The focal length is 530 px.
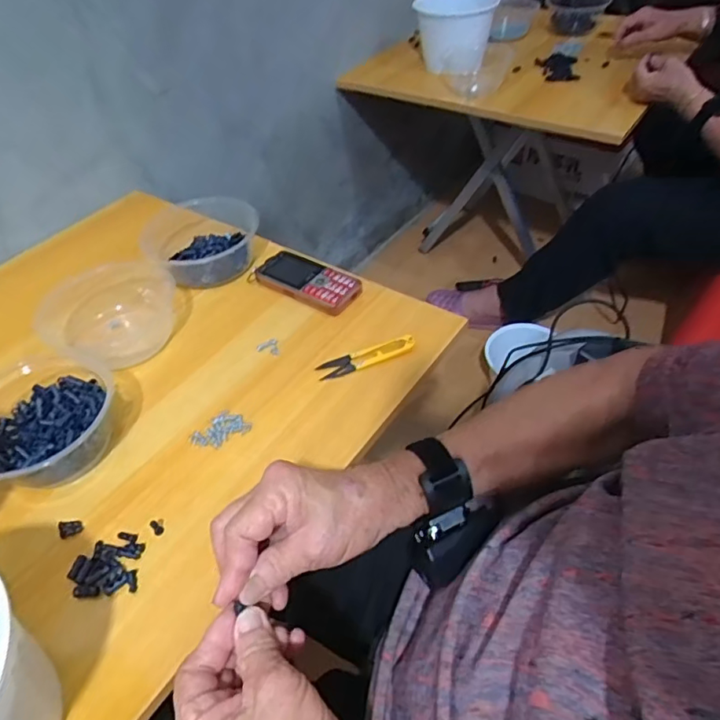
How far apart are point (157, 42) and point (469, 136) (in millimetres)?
863

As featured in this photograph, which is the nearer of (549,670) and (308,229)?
(549,670)

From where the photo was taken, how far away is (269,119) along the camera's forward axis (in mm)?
1055

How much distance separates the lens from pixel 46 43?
69.0 centimetres

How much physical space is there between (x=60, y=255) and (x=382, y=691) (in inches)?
27.38

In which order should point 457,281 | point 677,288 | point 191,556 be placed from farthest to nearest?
point 457,281 → point 677,288 → point 191,556

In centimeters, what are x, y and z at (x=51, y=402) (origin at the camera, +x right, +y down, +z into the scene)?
(-29.9, 4.1, 51.2)

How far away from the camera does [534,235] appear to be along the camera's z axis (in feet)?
5.158

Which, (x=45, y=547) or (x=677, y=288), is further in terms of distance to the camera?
(x=677, y=288)

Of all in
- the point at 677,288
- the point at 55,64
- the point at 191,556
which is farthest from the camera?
the point at 677,288

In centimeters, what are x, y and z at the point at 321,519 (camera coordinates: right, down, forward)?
(-2.5, 10.3, 34.1)

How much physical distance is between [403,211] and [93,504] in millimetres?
1247

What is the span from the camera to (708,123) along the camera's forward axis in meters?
0.810

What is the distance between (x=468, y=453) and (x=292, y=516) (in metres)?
0.130

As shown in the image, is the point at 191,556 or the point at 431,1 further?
the point at 431,1

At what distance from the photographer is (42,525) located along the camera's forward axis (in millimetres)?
445

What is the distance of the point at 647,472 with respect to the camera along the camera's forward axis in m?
0.308

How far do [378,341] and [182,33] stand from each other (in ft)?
2.156

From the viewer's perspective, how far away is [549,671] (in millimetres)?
258

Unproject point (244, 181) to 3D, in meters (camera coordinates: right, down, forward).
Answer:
(-0.235, -0.361, 1.072)

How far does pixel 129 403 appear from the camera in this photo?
1.758ft

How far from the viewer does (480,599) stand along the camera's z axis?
339 millimetres

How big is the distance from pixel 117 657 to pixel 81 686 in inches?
1.05
